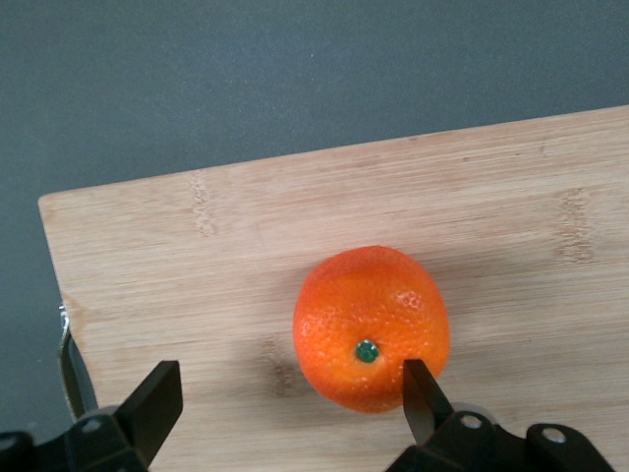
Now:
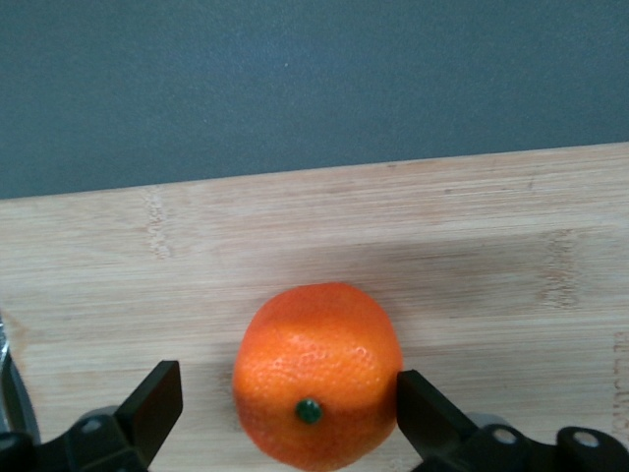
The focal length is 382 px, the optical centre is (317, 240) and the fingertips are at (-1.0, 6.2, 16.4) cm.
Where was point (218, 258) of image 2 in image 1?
[258, 232]
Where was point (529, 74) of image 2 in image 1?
[534, 50]
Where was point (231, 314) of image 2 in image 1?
[271, 284]
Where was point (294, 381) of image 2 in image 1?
[353, 323]
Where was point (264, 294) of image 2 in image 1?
[301, 264]
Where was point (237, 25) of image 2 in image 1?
[266, 22]
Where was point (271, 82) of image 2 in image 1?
[299, 71]
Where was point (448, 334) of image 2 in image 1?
[474, 293]
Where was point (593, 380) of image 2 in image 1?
[613, 329]
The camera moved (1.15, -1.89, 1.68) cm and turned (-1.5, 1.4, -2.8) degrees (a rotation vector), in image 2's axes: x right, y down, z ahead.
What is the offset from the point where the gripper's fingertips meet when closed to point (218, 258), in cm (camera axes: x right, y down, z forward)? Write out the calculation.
Same point in image 1: (258, 232)
Lens distortion: small
Corrected for the turn = (258, 232) rotated by (1.5, -1.4, 2.8) degrees = (249, 219)
Shift in y = 219 - 258 = -39 px
Pixels from centre = 219 - 240 = -21 px
Depth = (focal length × move down - pixels from centre × move ahead) / shift = (382 × (-1.89) - (-21) × 1.68) / (-39) = (-721.98 - (-35.28)) / (-39) = -686.7 / (-39) = 17.6 cm
Right of the camera = (x - centre x) × depth / focal length = (218 - 317) × 17.6 / 382 = -4.6 cm
Down from the camera = (y - centre y) × depth / focal length = (258 - 240) × 17.6 / 382 = 0.8 cm
Offset = (right, down, depth) - fingertips = (-4.6, 0.8, 17.6) - (-1.0, 6.2, 16.4) = (-3.6, -5.4, 1.2) cm
Would the fingertips close on that exact spot? no
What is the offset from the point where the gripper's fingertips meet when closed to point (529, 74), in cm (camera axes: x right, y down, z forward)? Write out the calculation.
Same point in image 1: (534, 50)
Lens distortion: small
Corrected for the turn = (534, 50) rotated by (1.5, -1.4, 2.8) degrees = (534, 51)
Shift in y = 51 - 74 = -23 px
Pixels from centre = 51 - 240 = -189 px
Depth = (focal length × move down - pixels from centre × move ahead) / shift = (382 × (-1.89) - (-189) × 1.68) / (-23) = (-721.98 - (-317.52)) / (-23) = -404.46 / (-23) = 17.6 cm
Right of the camera = (x - centre x) × depth / focal length = (529 - 317) × 17.6 / 382 = 9.8 cm
Down from the camera = (y - centre y) × depth / focal length = (74 - 240) × 17.6 / 382 = -7.6 cm
Offset = (right, down, depth) - fingertips = (9.8, -7.6, 17.6) - (-1.0, 6.2, 16.4) = (10.8, -13.8, 1.2) cm
Would the fingertips close on that exact spot? no
